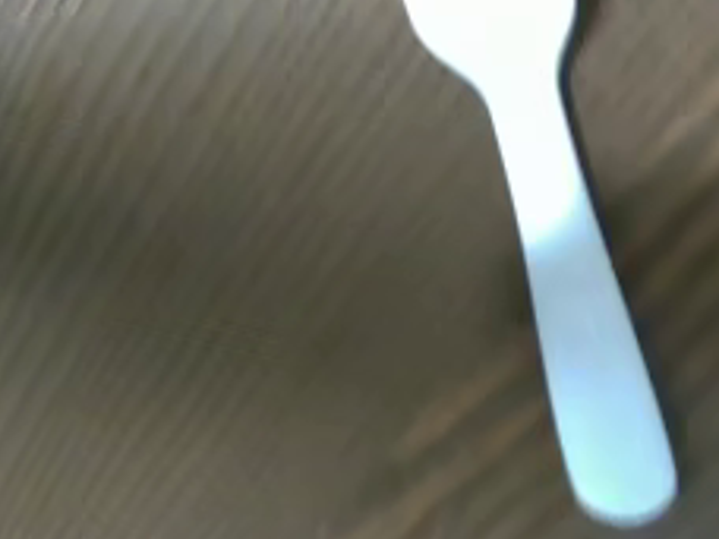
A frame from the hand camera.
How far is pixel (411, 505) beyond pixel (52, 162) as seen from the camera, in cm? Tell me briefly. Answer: Pixel (411, 505) sits 3.8 centimeters further back.
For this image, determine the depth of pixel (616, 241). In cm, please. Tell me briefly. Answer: About 18.9 centimeters from the camera.
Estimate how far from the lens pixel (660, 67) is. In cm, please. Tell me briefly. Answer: That's 16.9 centimeters.
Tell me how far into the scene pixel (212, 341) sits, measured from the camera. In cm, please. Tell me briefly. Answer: That's 21.6 centimeters.
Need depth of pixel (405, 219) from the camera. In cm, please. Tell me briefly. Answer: Somewhere near 19.3 centimeters.
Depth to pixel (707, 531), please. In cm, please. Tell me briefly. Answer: That's 22.8 centimeters.
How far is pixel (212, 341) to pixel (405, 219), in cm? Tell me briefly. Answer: It's about 5.1 centimeters.
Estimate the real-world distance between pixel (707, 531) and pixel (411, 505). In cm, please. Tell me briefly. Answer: I get 6.9 centimeters.
